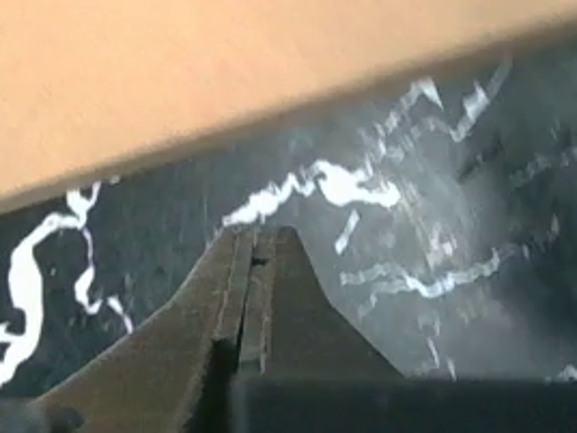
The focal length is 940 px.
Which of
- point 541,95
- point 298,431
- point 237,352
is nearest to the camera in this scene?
point 298,431

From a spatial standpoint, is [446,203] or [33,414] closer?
[33,414]

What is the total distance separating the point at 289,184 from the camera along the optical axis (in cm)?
24.8

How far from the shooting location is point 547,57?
21.9cm

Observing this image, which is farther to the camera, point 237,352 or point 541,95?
point 541,95

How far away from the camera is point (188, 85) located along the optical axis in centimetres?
18.4

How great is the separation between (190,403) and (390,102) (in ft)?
0.54

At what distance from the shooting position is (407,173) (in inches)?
9.29

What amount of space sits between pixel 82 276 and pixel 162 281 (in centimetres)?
2.6

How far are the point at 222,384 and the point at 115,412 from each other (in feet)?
0.04

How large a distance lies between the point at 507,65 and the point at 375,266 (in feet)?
0.20

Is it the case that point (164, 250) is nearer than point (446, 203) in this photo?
No

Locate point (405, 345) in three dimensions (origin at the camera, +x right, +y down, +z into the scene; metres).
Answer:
(0.030, 0.033, 0.243)

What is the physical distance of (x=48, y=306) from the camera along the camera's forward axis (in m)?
0.28

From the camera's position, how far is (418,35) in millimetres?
167

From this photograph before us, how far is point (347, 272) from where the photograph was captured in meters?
0.25

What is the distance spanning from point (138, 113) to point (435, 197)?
8.3 cm

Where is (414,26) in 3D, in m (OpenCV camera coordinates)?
(0.023, -0.034, 0.167)

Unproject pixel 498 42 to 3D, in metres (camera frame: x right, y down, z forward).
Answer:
(0.038, -0.032, 0.166)

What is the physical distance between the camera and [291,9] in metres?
0.17

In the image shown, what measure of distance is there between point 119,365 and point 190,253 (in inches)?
6.79

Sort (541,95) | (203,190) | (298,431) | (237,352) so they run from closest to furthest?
(298,431)
(237,352)
(541,95)
(203,190)

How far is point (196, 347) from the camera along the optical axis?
9.4cm
